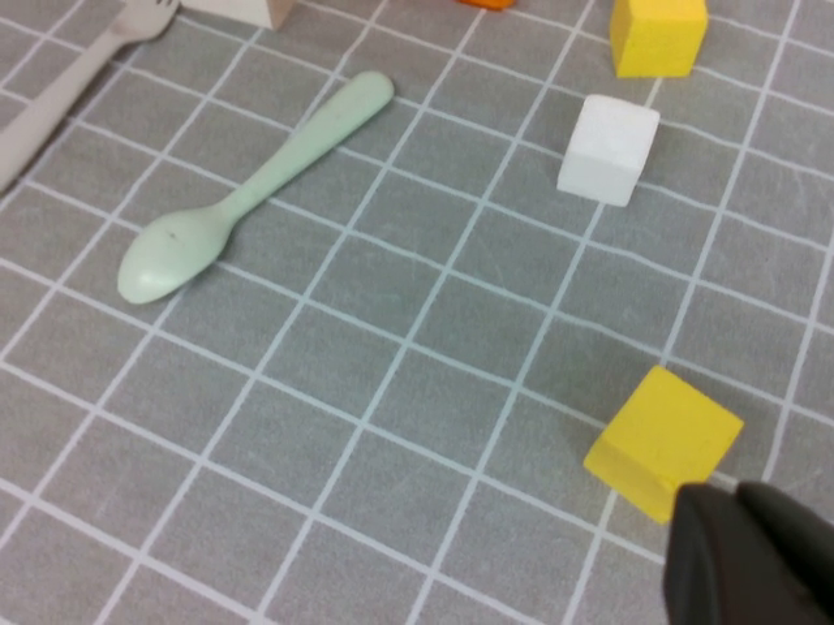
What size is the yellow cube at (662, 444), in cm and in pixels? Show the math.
True span ≈ 4.7 cm
Opposite edges: (623, 496), (702, 393)
Span in the image = sqrt((702 - 623)^2 + (496 - 393)^2) = 130 px
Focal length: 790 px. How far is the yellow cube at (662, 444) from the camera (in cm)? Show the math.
Distance from the camera = focal length * true span / span in the image = 790 * 4.7 / 130 = 28.6 cm
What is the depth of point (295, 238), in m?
0.342
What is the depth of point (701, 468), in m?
0.260
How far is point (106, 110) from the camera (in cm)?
37.5
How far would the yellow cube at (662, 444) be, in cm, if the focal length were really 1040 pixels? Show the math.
Distance from the camera = focal length * true span / span in the image = 1040 * 4.7 / 130 = 37.6 cm
